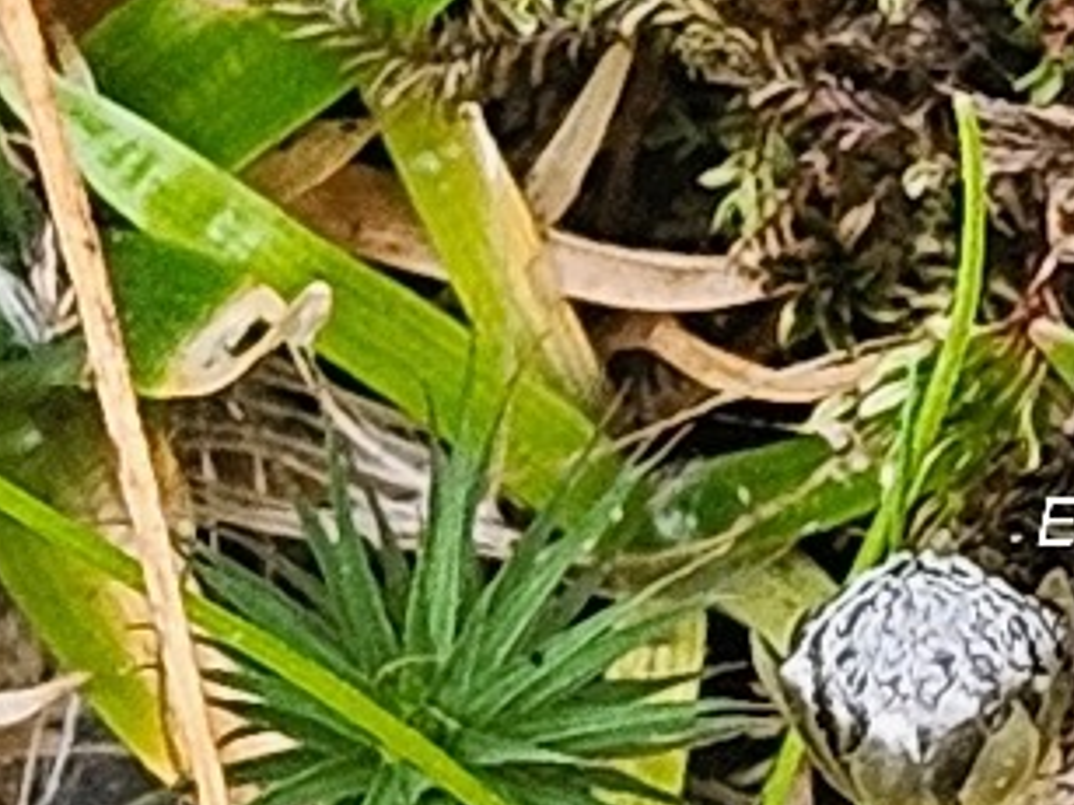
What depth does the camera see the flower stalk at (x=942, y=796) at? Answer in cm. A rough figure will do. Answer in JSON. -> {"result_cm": 7}
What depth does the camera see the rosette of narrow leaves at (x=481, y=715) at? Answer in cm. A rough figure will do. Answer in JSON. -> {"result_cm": 8}
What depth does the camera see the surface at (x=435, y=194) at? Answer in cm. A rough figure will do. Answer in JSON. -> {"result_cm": 9}
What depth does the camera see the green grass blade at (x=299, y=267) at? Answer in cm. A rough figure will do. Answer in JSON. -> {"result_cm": 8}
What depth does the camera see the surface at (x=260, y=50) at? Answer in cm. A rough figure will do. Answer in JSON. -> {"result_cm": 8}
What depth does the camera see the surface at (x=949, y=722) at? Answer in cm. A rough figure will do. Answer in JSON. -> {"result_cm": 7}
